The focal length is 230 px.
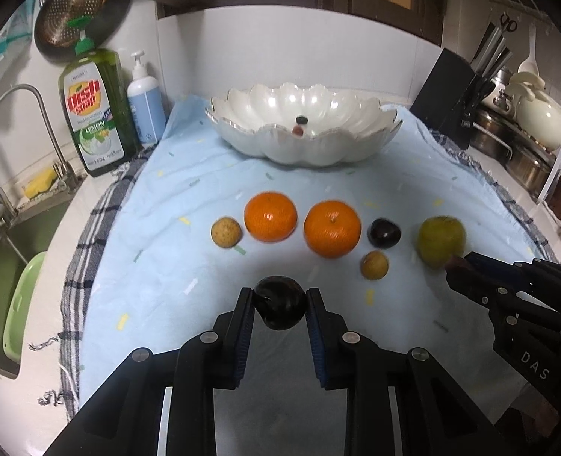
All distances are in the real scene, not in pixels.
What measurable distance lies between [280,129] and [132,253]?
0.183 meters

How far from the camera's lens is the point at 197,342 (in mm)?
70

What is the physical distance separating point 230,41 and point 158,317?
17.75 inches

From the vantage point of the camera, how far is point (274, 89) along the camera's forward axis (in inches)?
15.62

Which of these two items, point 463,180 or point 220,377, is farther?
point 463,180

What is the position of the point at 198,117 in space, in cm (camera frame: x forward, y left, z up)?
(38.9, 15.7, 21.4)

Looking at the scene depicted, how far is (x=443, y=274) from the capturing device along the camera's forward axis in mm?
170

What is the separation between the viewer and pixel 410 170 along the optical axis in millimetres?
295

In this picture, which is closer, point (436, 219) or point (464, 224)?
point (436, 219)

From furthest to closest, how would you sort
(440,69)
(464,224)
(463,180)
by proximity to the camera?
(440,69) → (463,180) → (464,224)

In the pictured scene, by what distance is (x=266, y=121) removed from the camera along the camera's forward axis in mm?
386

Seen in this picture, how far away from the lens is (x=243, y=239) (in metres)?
0.201

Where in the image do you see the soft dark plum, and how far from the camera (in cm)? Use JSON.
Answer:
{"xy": [280, 307], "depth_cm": 10.7}

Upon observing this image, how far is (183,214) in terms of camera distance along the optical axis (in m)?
0.222

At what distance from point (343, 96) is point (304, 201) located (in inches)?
11.18

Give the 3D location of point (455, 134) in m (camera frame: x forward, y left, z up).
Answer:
(0.379, -0.393, 0.214)

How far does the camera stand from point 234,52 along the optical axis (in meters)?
0.338

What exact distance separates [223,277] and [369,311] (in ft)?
0.370
